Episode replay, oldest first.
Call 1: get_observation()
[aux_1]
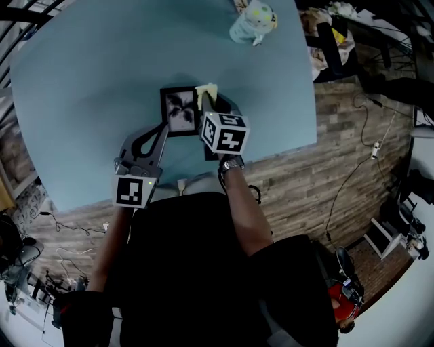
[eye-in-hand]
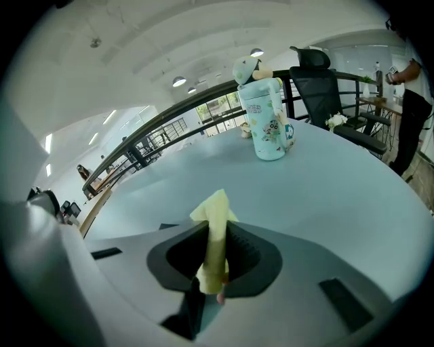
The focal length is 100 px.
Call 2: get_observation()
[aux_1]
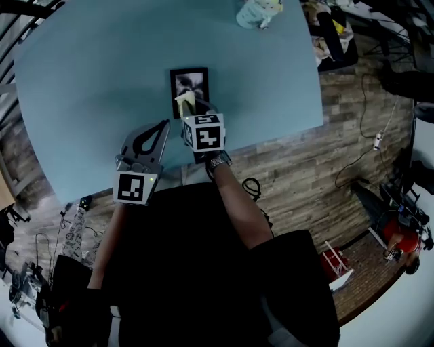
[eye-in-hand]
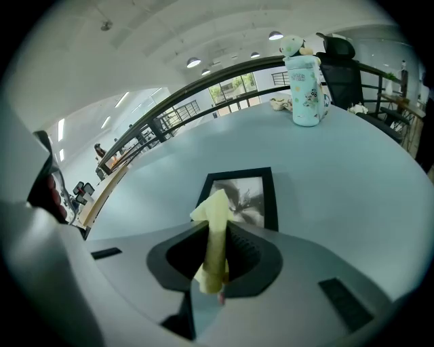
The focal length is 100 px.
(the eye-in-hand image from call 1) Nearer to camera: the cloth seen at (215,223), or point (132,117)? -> the cloth seen at (215,223)
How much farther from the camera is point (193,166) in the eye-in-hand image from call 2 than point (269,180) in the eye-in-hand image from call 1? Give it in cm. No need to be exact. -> 7 cm
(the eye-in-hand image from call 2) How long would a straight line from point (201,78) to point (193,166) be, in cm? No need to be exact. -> 69 cm
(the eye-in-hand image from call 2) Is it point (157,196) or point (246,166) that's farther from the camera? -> point (157,196)
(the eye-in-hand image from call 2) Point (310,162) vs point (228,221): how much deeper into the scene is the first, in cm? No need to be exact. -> 4 cm
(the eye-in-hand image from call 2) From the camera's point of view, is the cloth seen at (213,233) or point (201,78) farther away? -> point (201,78)
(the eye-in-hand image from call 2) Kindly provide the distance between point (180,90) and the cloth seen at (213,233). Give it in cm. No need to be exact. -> 85 cm
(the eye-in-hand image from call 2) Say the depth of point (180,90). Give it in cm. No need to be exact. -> 61 cm
